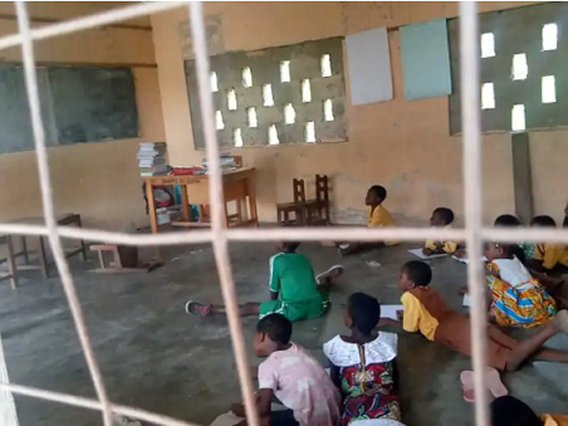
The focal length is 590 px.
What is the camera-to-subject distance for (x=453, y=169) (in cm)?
502

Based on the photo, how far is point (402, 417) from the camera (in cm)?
227

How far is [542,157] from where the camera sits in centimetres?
459

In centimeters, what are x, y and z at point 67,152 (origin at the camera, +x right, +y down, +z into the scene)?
(-208, -58, 576)

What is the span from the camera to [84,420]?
2.49 metres

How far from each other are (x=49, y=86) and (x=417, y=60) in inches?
132

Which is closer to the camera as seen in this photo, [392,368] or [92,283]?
[392,368]

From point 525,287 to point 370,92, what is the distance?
2830mm

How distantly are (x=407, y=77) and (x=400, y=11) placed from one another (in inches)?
21.5

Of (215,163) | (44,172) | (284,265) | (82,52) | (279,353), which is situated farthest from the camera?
(82,52)

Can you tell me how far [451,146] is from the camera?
498 centimetres

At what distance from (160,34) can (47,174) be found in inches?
226

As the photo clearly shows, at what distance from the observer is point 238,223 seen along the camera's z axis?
5.78m

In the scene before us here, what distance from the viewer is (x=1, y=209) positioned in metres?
5.17

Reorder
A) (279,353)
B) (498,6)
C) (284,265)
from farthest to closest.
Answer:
(498,6) → (284,265) → (279,353)

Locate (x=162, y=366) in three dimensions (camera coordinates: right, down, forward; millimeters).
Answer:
(-603, 764, 2953)

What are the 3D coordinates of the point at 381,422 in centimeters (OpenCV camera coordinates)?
(33, 71, 197)

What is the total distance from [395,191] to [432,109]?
0.82m

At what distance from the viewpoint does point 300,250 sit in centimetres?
510

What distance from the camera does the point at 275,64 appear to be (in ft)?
18.6

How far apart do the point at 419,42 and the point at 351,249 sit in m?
1.84

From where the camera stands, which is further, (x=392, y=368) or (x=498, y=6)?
(x=498, y=6)

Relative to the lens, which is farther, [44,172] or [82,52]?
[82,52]
